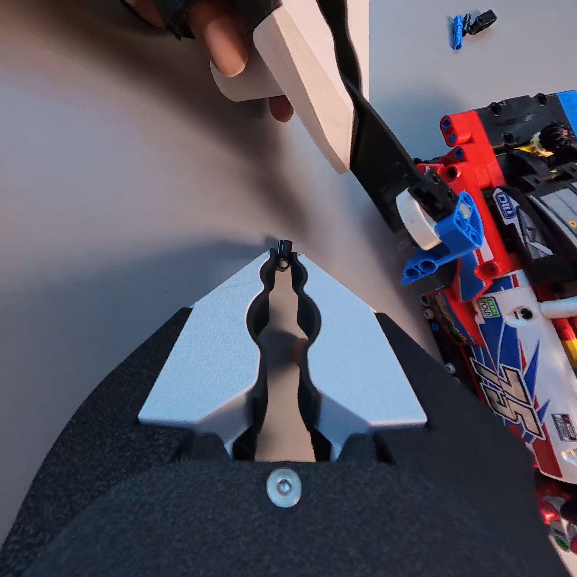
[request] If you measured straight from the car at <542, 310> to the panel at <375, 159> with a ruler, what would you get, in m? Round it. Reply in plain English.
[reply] The car at <542, 310> and the panel at <375, 159> are 0.10 meters apart.
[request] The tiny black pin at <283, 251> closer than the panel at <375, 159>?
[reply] No
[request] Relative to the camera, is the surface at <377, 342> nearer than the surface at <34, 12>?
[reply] Yes
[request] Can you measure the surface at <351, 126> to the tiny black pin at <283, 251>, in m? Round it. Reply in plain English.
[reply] The surface at <351, 126> and the tiny black pin at <283, 251> are 0.06 meters apart.
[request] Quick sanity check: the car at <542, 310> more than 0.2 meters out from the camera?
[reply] No
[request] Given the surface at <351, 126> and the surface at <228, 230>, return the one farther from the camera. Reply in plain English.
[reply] Given the surface at <351, 126> and the surface at <228, 230>, the farther one from the lens is the surface at <228, 230>.
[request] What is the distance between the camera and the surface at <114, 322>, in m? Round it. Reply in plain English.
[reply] Judging by eye, the surface at <114, 322> is 0.14 meters from the camera.
